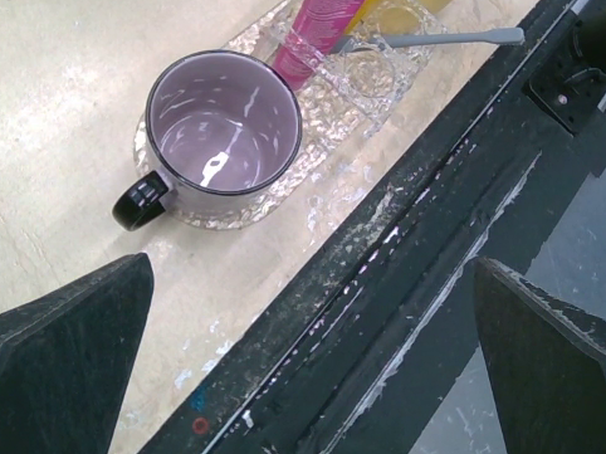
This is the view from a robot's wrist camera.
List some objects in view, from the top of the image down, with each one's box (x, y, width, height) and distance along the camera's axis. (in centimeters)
1. gray spoon: [331, 28, 193, 26]; 35.8 cm
2. purple mug: [112, 50, 190, 180]; 38.9 cm

